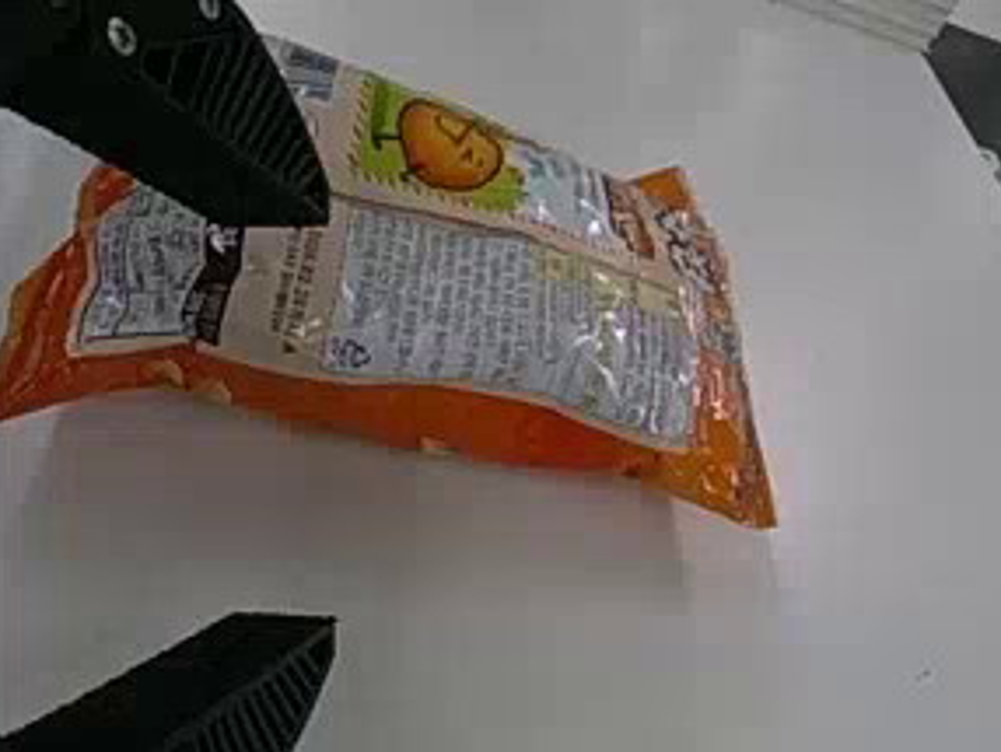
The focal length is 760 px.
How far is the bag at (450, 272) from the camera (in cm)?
23.1
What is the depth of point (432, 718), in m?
0.213
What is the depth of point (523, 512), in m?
0.258
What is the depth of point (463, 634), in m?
0.229
